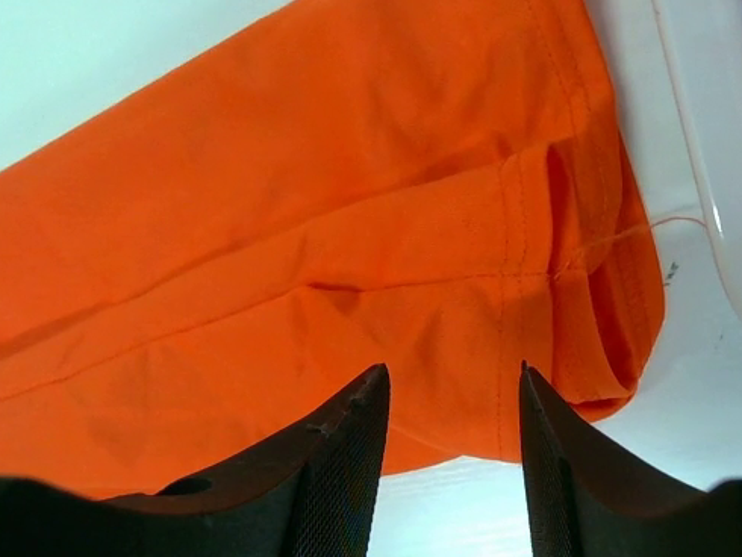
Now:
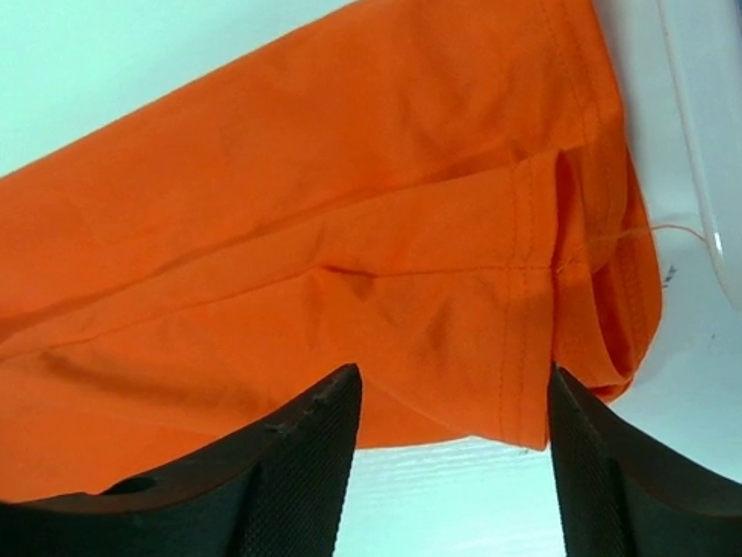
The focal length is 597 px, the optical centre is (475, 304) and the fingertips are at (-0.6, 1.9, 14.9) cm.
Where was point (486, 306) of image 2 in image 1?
[479, 318]
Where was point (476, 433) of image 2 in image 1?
[473, 454]
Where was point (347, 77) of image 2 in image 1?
[315, 72]
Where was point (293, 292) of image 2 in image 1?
[277, 313]
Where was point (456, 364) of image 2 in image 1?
[448, 382]
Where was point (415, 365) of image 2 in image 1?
[404, 386]
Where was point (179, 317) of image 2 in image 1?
[159, 346]
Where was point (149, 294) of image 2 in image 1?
[125, 320]
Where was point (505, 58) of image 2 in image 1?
[481, 42]
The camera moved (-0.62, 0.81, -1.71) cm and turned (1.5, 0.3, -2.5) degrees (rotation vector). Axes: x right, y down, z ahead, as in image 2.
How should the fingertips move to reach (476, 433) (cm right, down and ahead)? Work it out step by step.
Match in image 1: (473, 454)
Lens distortion: small
Without the rotation = (473, 454) rotated by (-1.5, -0.3, 2.5) degrees = (463, 470)
Disparity in y = 470 - 433 = 37 px
Pixels from centre = 470 - 304 = 166 px
Depth = (focal length · move down - pixels from centre · move ahead) / disparity = (597 · 0.81 - 166 · (-1.71)) / 37 = (483.57 - (-283.86)) / 37 = 767.43 / 37 = 20.7 cm
Right of the camera = (x - centre x) · depth / focal length = (476 - 475) · 20.7 / 597 = 0.0 cm
Down from the camera = (y - centre y) · depth / focal length = (433 - 304) · 20.7 / 597 = 4.5 cm
Offset = (right, down, depth) - fingertips = (0.0, 4.5, 20.7) - (-0.6, 1.9, 14.9) = (0.6, 2.6, 5.8) cm
Between the fingers? no
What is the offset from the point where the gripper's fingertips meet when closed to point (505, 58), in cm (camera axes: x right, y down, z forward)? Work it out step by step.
Match in image 1: (481, 42)
Lens distortion: small
Without the rotation = (481, 42) rotated by (-1.5, -0.3, 2.5) degrees = (489, 61)
Disparity in x = 489 - 505 = -16 px
Pixels from centre = 489 - 475 = 14 px
Depth = (focal length · move right - pixels from centre · move ahead) / disparity = (597 · (-0.62) - 14 · (-1.71)) / (-16) = (-370.14 - (-23.94)) / (-16) = -346.2 / (-16) = 21.6 cm
Right of the camera = (x - centre x) · depth / focal length = (505 - 475) · 21.6 / 597 = 1.1 cm
Down from the camera = (y - centre y) · depth / focal length = (58 - 304) · 21.6 / 597 = -8.9 cm
Offset = (right, down, depth) - fingertips = (1.1, -8.9, 21.6) - (-0.6, 1.9, 14.9) = (1.7, -10.8, 6.7) cm
Between the fingers? no
